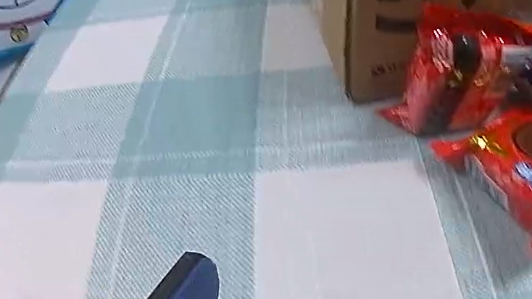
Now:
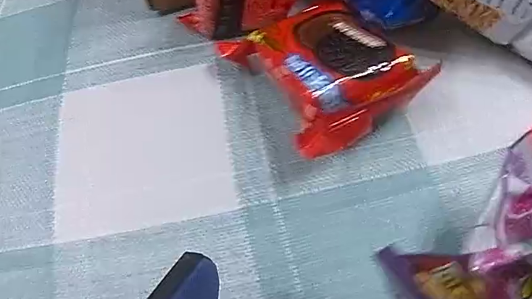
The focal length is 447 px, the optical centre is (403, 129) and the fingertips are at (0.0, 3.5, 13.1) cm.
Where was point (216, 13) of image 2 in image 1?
[431, 112]
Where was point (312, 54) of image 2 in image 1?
out of view
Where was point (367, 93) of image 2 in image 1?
out of view
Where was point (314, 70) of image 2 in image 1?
out of view
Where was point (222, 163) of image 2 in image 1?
[441, 260]
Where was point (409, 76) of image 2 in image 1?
out of view
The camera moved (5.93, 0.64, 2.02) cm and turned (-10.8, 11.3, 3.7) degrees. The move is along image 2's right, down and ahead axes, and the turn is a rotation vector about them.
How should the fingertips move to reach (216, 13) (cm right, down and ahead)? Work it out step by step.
Same point in image 1: (431, 112)
Lens distortion: too large to triangulate
Depth ≈ 20.3 cm
Right of the camera ≈ -9.3 cm
Down from the camera ≈ -5.8 cm
Offset = (right, down, depth) − fingertips = (-9.3, -5.8, 20.3) − (0.0, 3.5, 13.1) = (-9.3, -9.3, 7.2) cm
Between the fingers? no
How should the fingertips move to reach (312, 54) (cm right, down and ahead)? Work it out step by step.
Same point in image 1: out of view, so can't triangulate
Depth ≈ 18.6 cm
Right of the camera = (x − centre x) × depth / focal length = (312 − 403) × 18.6 / 447 = -3.8 cm
Down from the camera = (y − centre y) × depth / focal length = (54 − 129) × 18.6 / 447 = -3.1 cm
Offset = (right, down, depth) − fingertips = (-3.8, -3.1, 18.6) − (0.0, 3.5, 13.1) = (-3.8, -6.6, 5.5) cm
Between the fingers? no
